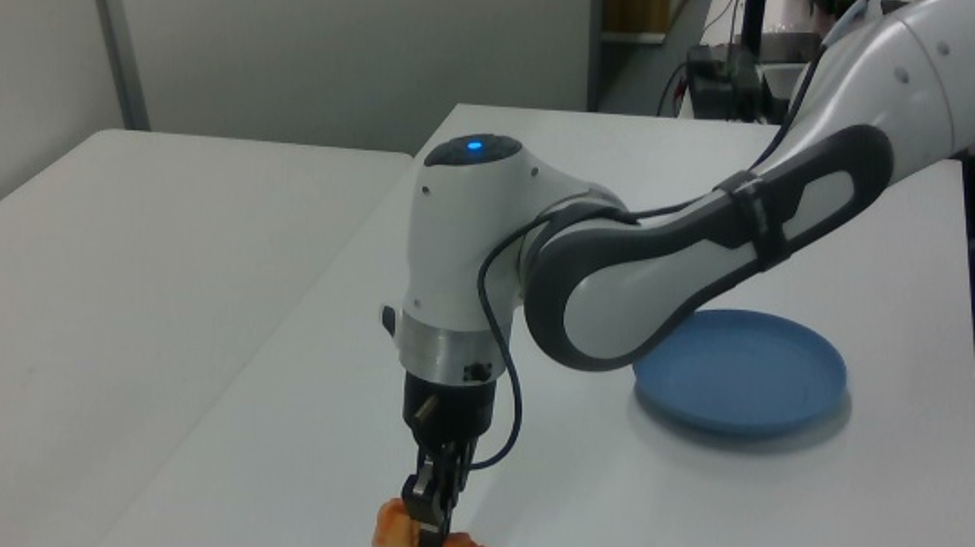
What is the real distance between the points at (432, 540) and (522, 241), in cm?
28.0
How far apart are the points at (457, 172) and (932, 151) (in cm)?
32.6
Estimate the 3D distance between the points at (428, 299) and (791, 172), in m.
0.267
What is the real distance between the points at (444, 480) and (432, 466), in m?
0.028
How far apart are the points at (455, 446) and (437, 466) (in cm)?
3.8
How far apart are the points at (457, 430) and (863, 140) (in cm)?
35.7
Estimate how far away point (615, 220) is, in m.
0.772
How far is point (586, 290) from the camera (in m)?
0.725
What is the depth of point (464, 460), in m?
0.935
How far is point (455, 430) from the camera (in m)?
0.877
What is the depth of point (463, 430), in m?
0.879
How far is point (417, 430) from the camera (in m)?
0.888
